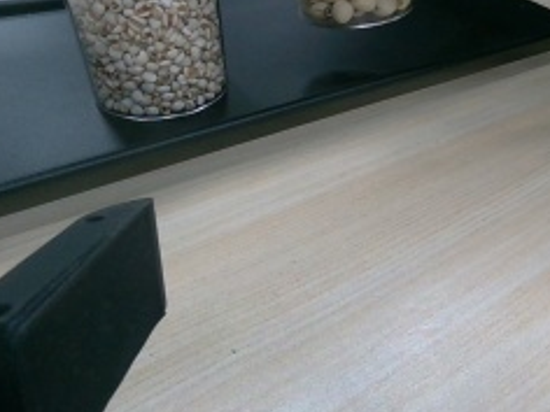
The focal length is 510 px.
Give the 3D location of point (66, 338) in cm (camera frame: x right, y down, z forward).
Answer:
(-2.6, 1.7, 7.0)

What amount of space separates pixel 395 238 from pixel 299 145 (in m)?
0.075

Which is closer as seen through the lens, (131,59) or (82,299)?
(82,299)

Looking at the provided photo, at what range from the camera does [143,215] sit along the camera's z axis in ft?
0.303

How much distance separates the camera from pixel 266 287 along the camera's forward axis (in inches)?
7.38

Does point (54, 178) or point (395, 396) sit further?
point (54, 178)

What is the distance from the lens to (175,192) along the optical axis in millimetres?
230

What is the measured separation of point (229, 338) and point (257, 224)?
0.174ft

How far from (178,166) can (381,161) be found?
0.095m

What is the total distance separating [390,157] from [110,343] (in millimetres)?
183

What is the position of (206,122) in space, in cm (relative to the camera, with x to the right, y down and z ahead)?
(-3.2, -4.1, 25.2)

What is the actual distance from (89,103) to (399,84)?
0.533ft

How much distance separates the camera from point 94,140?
246 millimetres

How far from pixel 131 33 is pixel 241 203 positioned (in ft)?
0.287

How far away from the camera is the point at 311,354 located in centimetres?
16.6

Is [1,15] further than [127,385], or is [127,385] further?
[1,15]

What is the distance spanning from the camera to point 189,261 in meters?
0.199

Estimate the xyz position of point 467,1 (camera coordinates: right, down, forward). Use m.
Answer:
(0.150, -0.161, 0.371)

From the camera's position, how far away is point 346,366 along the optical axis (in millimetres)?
162

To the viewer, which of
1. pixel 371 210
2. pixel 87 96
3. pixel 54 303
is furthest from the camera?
pixel 87 96

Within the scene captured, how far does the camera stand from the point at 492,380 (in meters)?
0.153

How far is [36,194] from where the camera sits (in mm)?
225

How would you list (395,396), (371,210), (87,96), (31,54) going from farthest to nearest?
1. (31,54)
2. (87,96)
3. (371,210)
4. (395,396)
